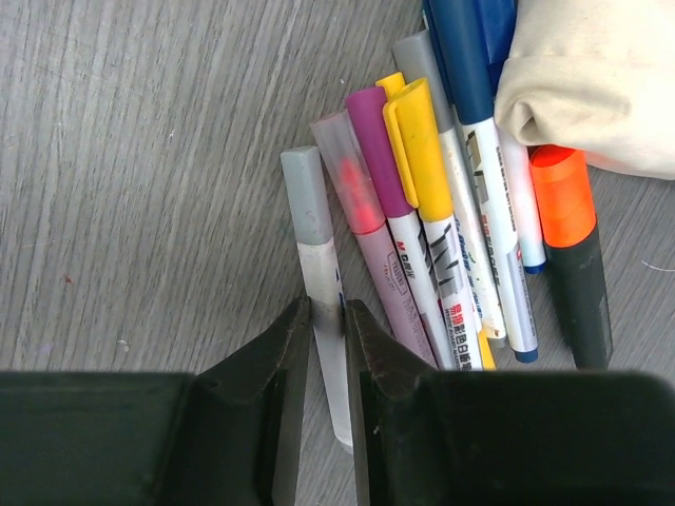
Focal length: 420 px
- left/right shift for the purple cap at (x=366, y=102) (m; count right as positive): 0.012
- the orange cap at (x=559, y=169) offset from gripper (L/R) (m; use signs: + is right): 0.078
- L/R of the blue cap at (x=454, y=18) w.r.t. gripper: right
